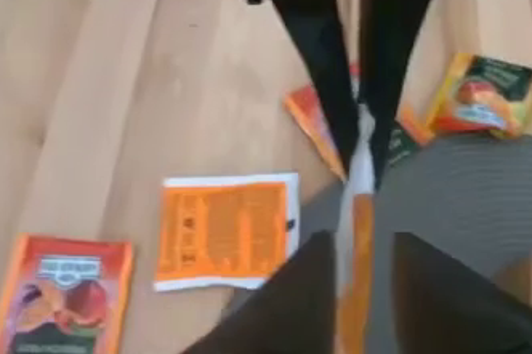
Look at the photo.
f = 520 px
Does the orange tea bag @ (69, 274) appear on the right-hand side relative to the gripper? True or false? False
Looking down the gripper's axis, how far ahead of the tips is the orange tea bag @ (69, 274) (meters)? Still 0.139 m.
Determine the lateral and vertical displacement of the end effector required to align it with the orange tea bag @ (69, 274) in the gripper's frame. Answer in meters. Move 0.143 m left and 0.095 m down.
